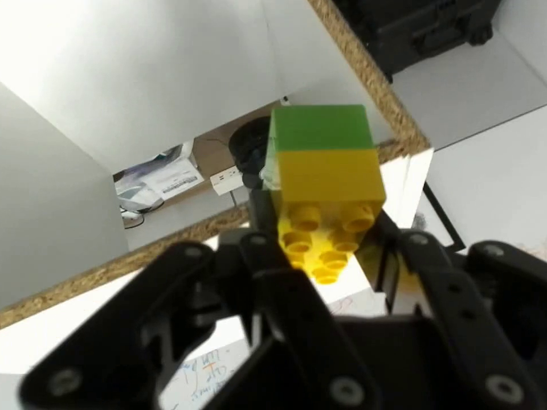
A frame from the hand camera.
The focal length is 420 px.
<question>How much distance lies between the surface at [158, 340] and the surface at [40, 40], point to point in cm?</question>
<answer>40.7 centimeters.</answer>
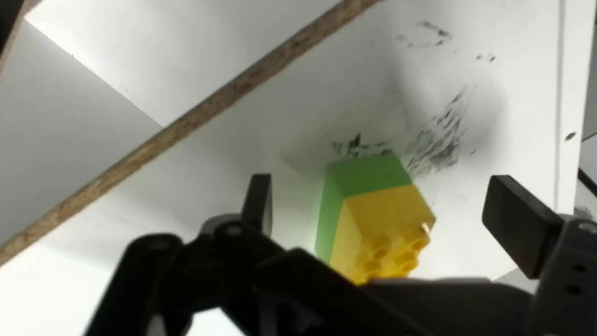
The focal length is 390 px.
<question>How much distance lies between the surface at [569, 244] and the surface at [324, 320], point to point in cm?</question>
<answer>7.3 centimeters.</answer>
